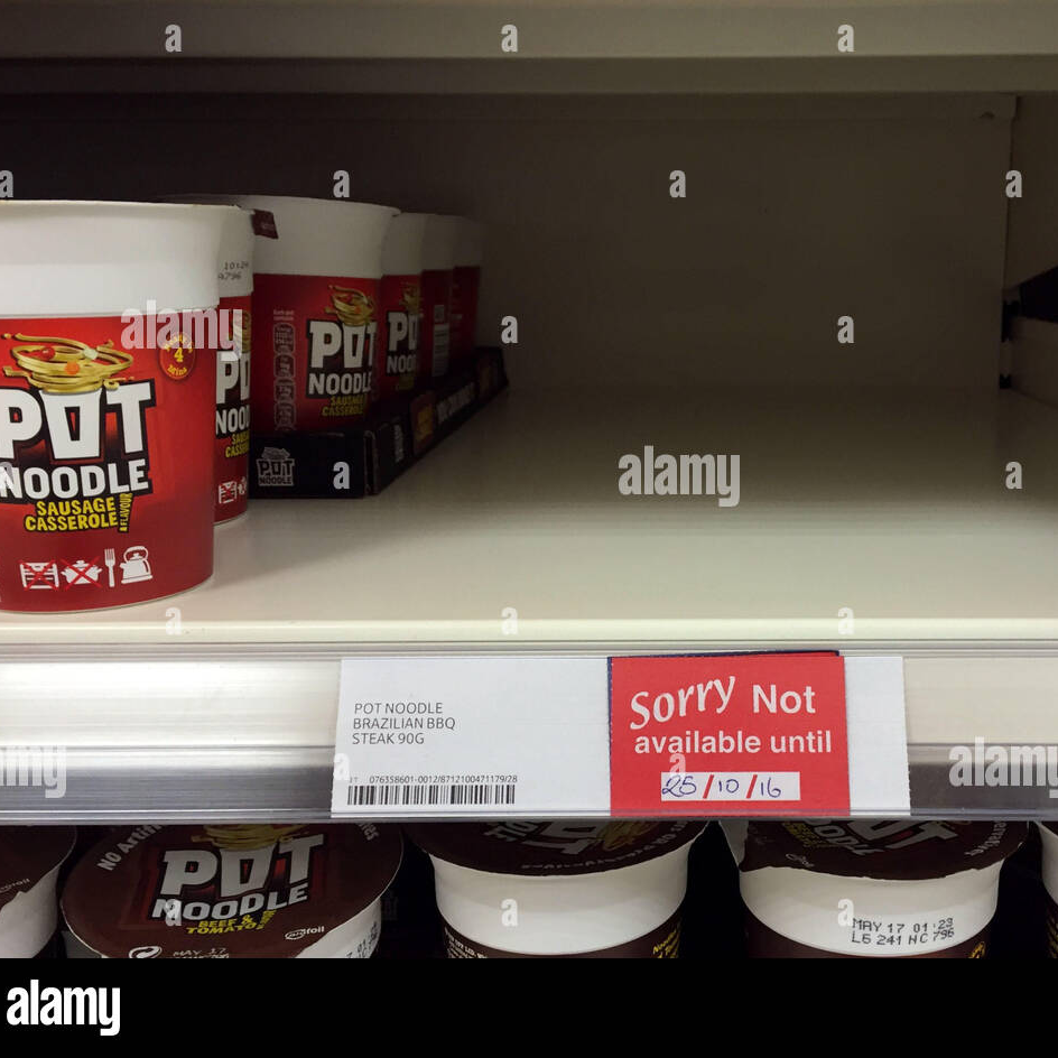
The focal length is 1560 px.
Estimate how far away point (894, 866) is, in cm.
49.7
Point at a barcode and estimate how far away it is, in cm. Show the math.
Pixel: (433, 795)
Endpoints: (345, 795), (517, 794)
Apparent span = sqrt((517 - 345)^2 + (795 - 794)^2) = 172 px
Actual span ≈ 4.5 cm
Distance from the camera = focal length * actual span / apparent span = 1560 * 4.5 / 172 = 40.8 cm
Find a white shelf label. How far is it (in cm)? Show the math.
Pixel: (473, 736)
Endpoints: (335, 739), (606, 733)
Apparent span = sqrt((606 - 335)^2 + (739 - 733)^2) = 271 px
Actual span ≈ 7.1 cm
Distance from the camera = focal length * actual span / apparent span = 1560 * 7.1 / 271 = 40.9 cm
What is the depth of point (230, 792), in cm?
41.1
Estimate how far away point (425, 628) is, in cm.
41.5
